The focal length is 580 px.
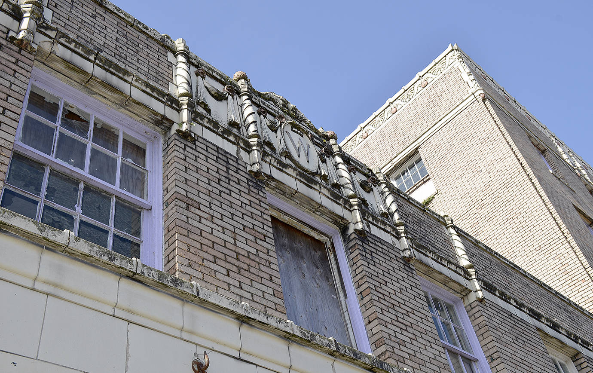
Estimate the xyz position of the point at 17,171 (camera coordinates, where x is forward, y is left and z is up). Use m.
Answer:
(4.41, 2.13, 0.11)

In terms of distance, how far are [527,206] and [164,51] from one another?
10906mm

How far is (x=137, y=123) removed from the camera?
573 cm

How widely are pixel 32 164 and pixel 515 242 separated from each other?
1264 centimetres

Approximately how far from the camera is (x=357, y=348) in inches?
240

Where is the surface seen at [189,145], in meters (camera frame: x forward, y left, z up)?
(5.75, 1.07, 0.41)

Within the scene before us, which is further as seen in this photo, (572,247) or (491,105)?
(491,105)

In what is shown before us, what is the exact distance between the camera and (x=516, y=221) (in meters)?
14.6

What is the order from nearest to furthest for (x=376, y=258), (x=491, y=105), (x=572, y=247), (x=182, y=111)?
(x=182, y=111), (x=376, y=258), (x=572, y=247), (x=491, y=105)

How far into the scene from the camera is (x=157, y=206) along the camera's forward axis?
17.0 ft

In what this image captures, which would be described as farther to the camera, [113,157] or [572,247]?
[572,247]

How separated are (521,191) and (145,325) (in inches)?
513

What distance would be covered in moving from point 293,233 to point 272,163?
847 millimetres

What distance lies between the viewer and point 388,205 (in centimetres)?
852

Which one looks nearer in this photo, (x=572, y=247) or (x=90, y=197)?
(x=90, y=197)

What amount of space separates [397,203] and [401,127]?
10.6 m

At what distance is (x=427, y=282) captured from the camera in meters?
8.20

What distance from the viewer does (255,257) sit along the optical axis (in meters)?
5.31

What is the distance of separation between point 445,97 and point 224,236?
14.8 meters

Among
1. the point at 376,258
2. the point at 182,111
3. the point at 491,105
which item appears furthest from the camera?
the point at 491,105

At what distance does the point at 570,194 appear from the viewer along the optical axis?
1741 centimetres

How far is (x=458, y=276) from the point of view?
28.3ft

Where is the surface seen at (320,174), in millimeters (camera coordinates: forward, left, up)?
(7480, -315, 153)
